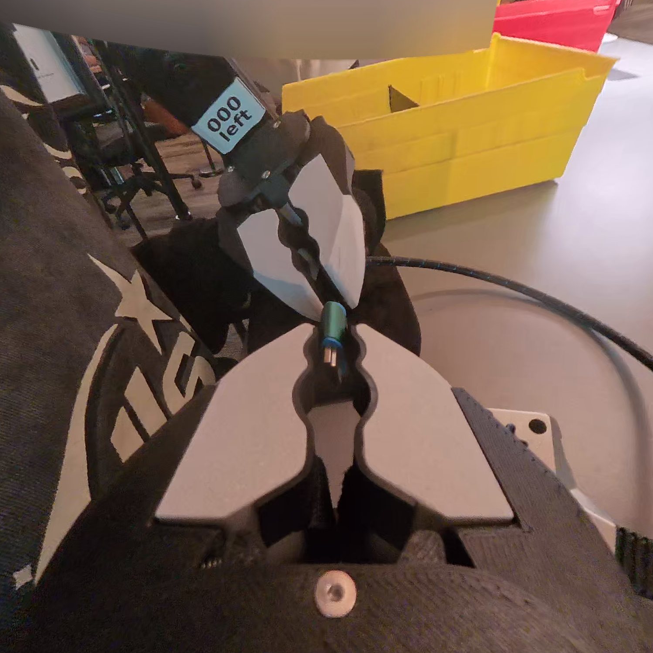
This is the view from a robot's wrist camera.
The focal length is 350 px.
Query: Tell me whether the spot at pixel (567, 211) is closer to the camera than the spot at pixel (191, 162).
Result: Yes
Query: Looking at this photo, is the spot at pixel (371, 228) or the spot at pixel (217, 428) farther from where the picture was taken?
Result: spot at pixel (371, 228)
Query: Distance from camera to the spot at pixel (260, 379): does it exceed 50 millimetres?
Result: Yes
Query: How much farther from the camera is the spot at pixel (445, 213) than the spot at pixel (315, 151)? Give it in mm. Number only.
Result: 179
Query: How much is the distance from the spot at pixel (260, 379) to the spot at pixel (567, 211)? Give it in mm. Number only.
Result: 379
